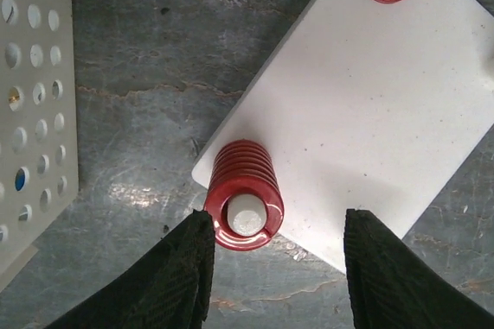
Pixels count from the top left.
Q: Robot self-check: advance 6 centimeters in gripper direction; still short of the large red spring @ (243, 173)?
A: no
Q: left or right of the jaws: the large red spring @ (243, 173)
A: left
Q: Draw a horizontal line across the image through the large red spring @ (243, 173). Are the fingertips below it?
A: yes
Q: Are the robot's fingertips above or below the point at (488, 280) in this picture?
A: above
